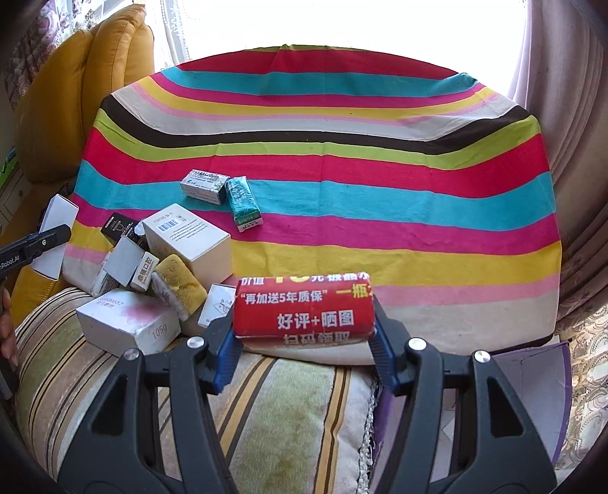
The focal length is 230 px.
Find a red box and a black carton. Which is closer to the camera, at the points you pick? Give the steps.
Red box: pixel (304, 306), depth ~ 8.6 cm
Black carton: pixel (120, 228), depth ~ 23.3 cm
Depths: 8.6 < 23.3
Answer: red box
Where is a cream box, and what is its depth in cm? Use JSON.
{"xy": [188, 238], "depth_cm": 19.8}
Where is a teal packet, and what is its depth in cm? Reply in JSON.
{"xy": [243, 203], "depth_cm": 26.1}
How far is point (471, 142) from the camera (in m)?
0.324
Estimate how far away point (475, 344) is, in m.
0.179
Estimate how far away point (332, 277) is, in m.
0.094
